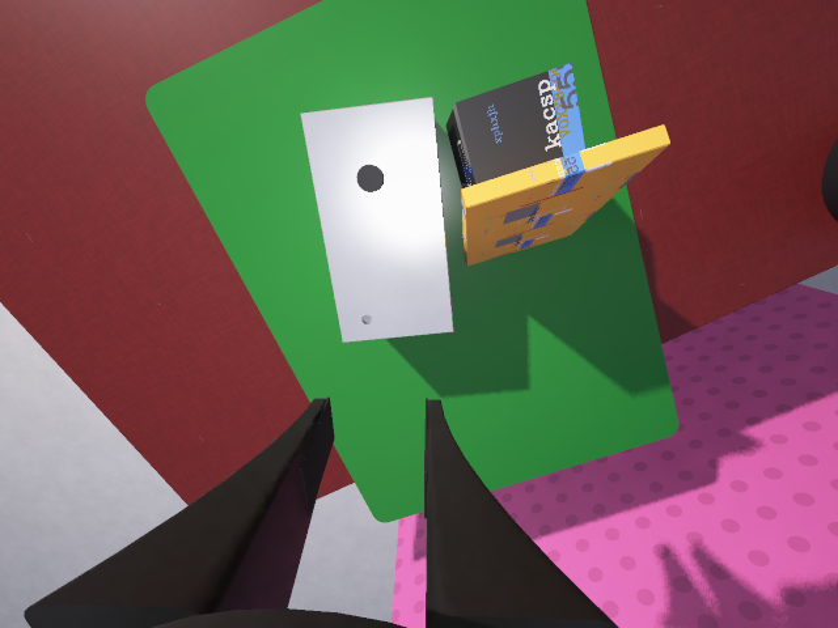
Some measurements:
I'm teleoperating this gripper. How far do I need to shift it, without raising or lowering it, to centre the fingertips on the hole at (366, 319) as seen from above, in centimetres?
Approximately 2.4cm
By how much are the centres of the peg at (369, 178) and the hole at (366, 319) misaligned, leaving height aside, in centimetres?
Approximately 8.0cm
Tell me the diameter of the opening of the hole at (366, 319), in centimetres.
Approximately 0.6cm
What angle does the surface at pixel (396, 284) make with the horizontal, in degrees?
Approximately 0°
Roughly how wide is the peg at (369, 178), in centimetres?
Approximately 1.4cm
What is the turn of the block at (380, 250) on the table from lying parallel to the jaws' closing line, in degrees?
Approximately 84°
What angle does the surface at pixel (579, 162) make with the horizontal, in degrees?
Approximately 22°
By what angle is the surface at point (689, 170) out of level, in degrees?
Approximately 0°
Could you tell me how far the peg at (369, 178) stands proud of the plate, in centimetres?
Approximately 0.8cm
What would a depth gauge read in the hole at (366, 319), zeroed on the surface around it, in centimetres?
Approximately 0.4cm
